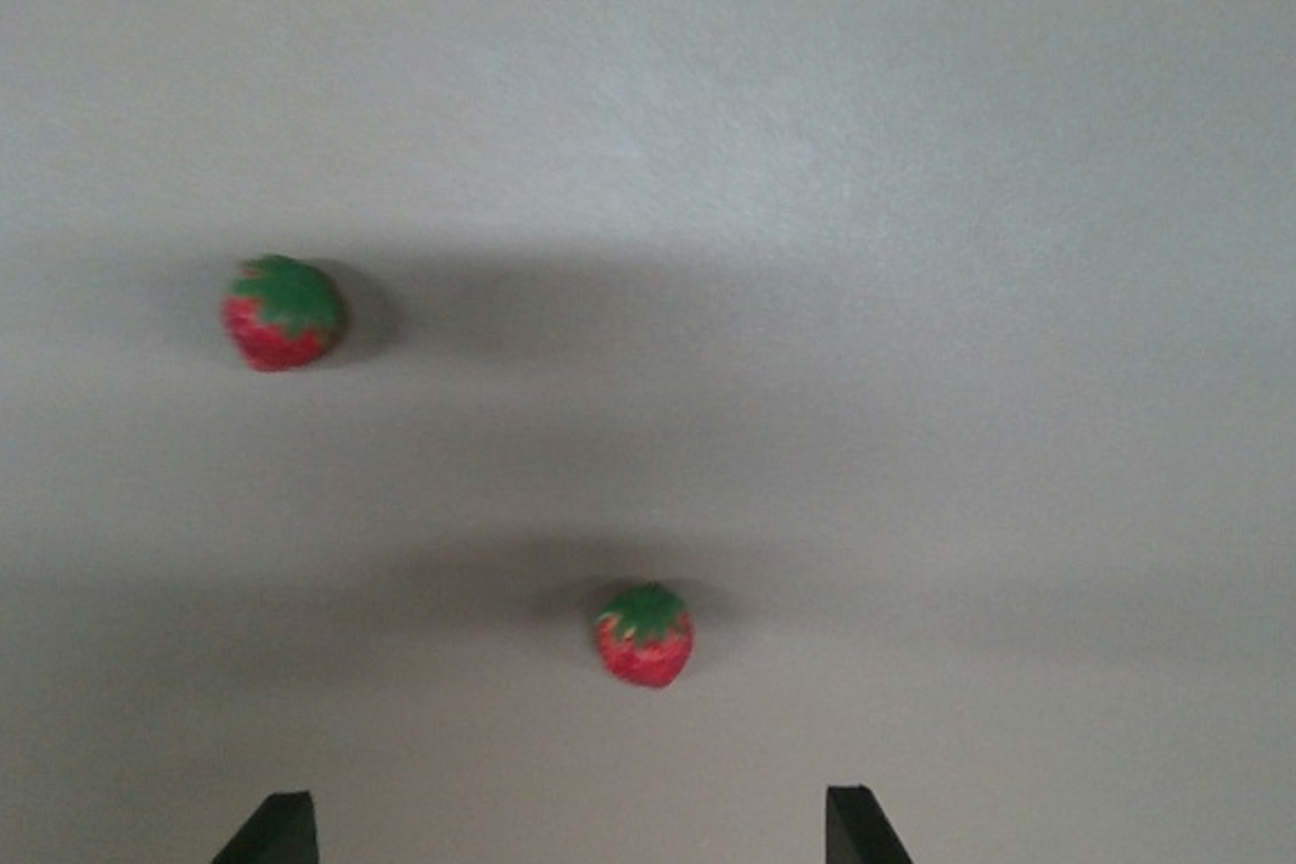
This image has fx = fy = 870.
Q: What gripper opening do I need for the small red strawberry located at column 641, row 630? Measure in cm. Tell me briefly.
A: I'd put it at 3 centimetres.
